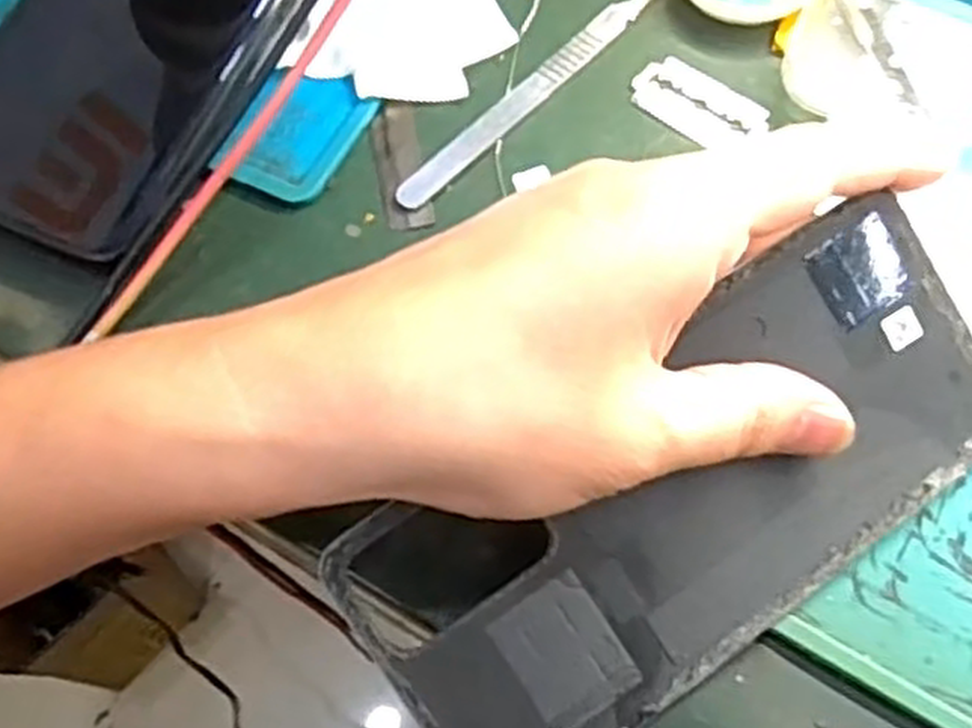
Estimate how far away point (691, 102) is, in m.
0.303
